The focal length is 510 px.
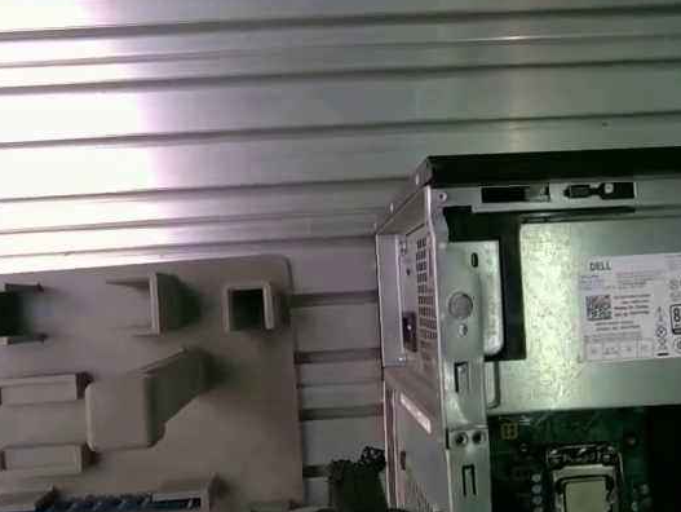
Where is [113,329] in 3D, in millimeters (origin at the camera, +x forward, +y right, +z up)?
(338, -154, -49)

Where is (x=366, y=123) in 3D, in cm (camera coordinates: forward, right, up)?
(36.8, 1.8, 9.3)

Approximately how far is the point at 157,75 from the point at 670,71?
0.369 m

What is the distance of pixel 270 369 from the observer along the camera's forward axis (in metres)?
0.345

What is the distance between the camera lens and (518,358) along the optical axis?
0.640ft

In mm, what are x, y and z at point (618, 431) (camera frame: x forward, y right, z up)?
(348, 190, -120)

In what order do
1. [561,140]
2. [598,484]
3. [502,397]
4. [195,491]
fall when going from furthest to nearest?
1. [561,140]
2. [598,484]
3. [195,491]
4. [502,397]

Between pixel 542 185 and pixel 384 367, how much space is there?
0.184 metres

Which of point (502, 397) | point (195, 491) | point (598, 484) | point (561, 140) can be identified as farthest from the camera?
point (561, 140)

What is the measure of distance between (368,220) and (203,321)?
0.438ft

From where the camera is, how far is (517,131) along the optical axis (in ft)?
1.230

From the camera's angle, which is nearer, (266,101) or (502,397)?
(502,397)

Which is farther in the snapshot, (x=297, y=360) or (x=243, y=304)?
(x=297, y=360)

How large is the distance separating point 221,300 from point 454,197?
0.199 m

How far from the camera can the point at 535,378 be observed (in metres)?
0.204

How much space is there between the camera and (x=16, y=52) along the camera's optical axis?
1.175 ft

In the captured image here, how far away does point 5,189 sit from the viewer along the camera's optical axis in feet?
1.146

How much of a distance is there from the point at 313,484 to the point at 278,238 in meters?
0.172

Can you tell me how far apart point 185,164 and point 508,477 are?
307mm

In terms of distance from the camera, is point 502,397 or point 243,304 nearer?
point 502,397

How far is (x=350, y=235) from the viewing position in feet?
1.185

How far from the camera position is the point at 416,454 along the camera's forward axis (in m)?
0.242

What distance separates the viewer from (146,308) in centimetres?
34.0
